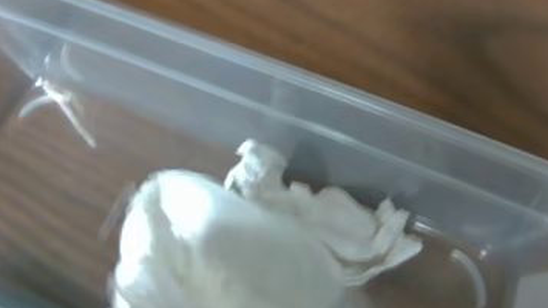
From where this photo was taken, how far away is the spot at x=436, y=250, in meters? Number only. 0.26
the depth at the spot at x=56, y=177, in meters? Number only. 0.28
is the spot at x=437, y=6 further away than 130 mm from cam yes
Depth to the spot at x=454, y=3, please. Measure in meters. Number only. 0.32
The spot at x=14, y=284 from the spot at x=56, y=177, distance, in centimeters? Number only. 6
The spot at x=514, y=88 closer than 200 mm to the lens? no
